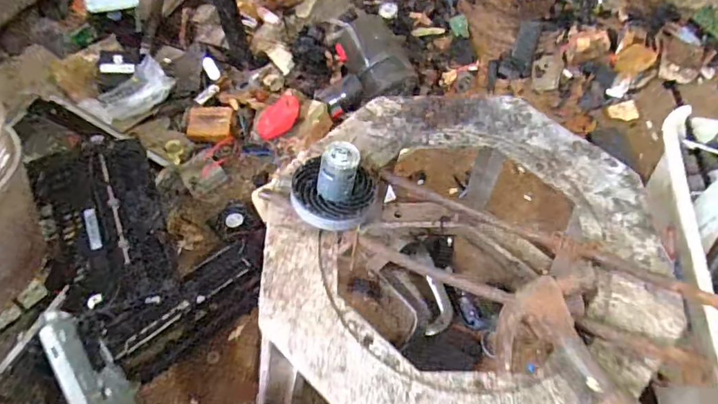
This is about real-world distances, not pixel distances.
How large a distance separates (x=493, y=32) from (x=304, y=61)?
402 millimetres

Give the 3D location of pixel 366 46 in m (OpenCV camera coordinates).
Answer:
(0.014, -0.289, 0.992)

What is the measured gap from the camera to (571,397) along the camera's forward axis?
0.459m

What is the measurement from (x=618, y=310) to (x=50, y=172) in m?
0.811

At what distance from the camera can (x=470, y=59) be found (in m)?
1.099

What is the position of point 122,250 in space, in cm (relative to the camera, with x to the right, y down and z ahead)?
(-35.5, 7.3, 79.9)

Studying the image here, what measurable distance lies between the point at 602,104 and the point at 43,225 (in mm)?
994

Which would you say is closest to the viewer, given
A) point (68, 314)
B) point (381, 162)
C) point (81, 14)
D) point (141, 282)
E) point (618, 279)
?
point (618, 279)

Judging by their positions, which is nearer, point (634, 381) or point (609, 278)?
point (634, 381)

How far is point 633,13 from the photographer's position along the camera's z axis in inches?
43.91

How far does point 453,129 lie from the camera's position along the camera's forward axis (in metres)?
0.611

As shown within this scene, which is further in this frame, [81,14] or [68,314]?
[81,14]

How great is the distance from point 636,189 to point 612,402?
0.775ft

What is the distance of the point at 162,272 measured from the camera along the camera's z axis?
0.829m

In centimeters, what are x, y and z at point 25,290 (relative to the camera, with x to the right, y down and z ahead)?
(-49.7, 13.2, 79.6)

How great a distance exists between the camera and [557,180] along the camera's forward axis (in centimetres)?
57.7

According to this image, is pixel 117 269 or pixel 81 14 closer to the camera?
pixel 117 269

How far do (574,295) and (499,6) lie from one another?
828mm

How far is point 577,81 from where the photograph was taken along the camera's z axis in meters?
1.055

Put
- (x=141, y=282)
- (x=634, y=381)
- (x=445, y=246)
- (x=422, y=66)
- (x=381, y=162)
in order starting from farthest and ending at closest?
(x=422, y=66) → (x=445, y=246) → (x=141, y=282) → (x=381, y=162) → (x=634, y=381)

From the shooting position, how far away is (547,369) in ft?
1.555

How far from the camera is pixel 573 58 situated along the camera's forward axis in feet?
3.492

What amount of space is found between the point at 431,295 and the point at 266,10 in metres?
0.717
